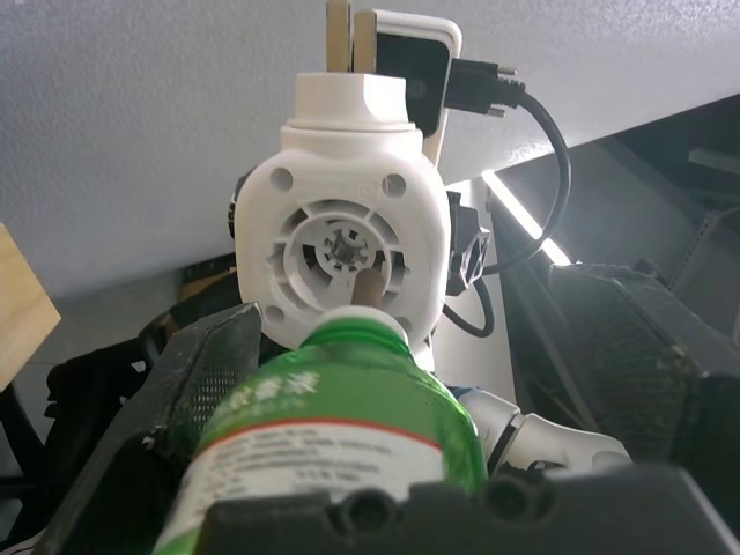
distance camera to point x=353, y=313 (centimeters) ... 10
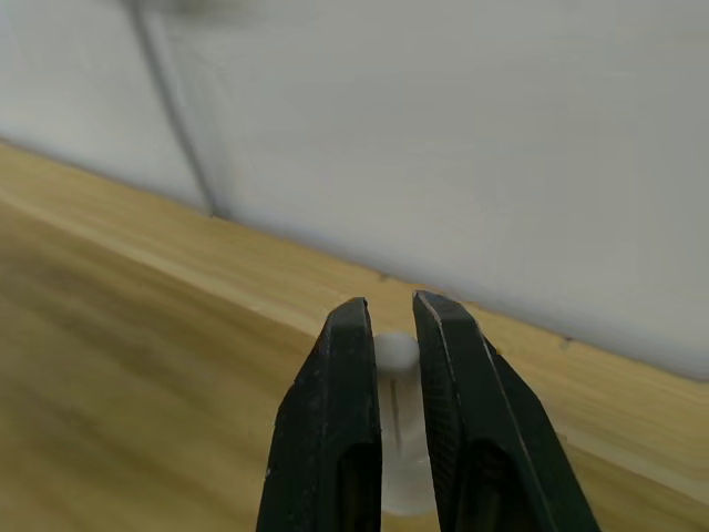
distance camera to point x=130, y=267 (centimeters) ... 30
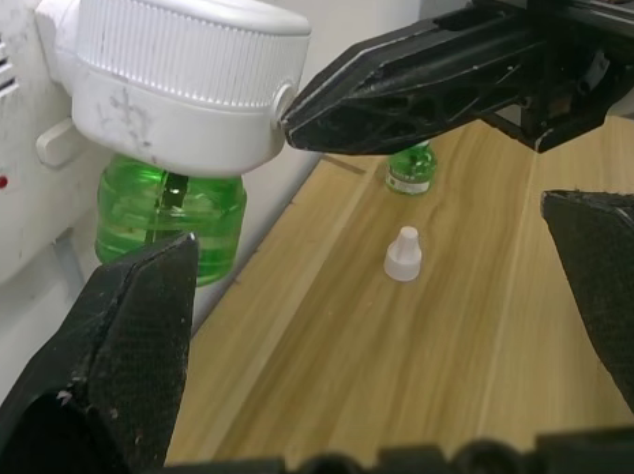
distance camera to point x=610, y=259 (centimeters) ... 8
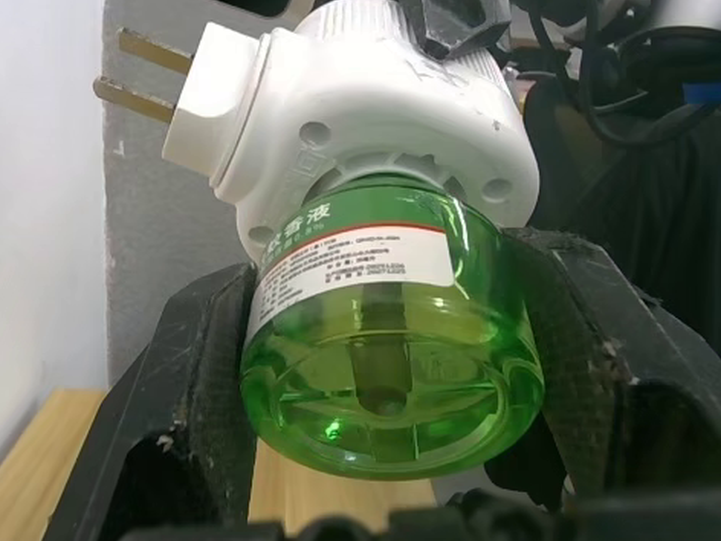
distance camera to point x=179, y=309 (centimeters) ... 8
